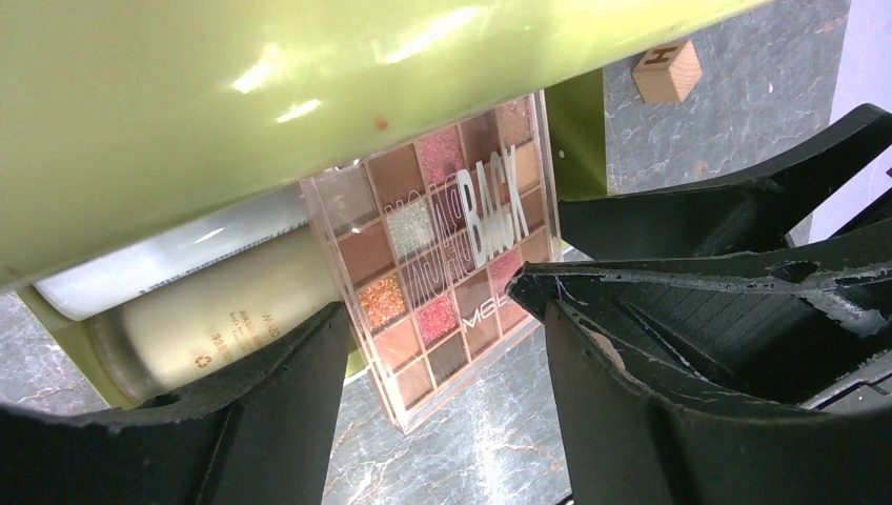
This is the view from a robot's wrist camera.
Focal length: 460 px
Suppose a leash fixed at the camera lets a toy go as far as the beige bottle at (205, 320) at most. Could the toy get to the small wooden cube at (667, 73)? No.
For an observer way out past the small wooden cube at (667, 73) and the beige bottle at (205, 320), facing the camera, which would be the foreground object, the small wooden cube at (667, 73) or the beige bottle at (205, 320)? The small wooden cube.
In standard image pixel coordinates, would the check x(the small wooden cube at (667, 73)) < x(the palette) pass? No.
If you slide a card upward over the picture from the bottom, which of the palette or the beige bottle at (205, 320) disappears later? The palette.
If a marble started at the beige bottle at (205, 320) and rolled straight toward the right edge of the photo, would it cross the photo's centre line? Yes.
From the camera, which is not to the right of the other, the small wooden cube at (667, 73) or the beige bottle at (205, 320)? The beige bottle.
